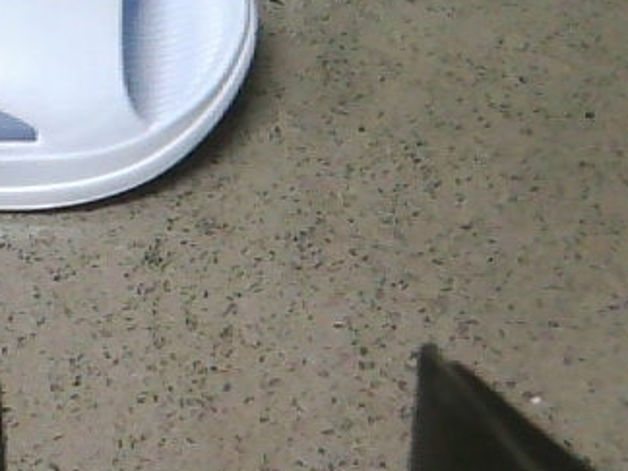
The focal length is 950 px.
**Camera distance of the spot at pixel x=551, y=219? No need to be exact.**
Approx. 33 centimeters

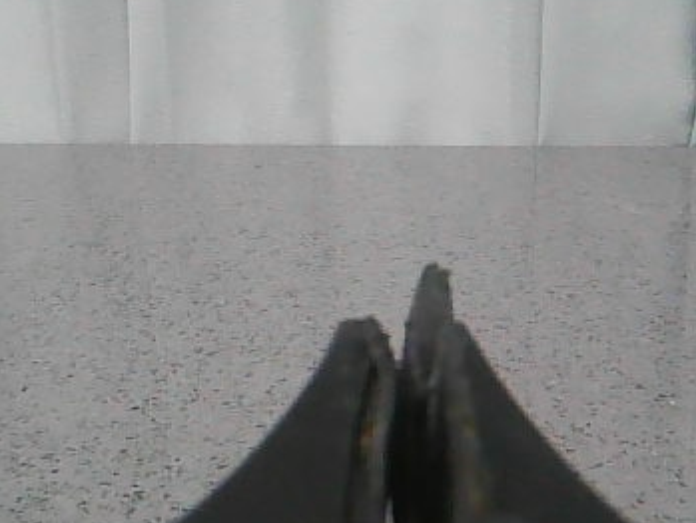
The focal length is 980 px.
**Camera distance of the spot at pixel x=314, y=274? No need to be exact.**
Approx. 50 centimeters

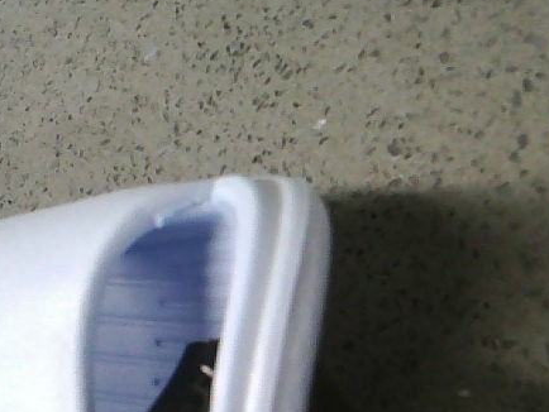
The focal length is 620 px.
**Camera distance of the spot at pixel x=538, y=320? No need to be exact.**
Approx. 13 centimeters

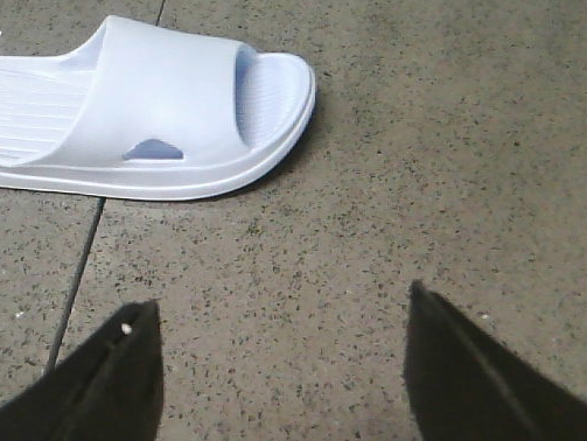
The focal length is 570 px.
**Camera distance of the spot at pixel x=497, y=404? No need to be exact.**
Approx. 8 centimeters

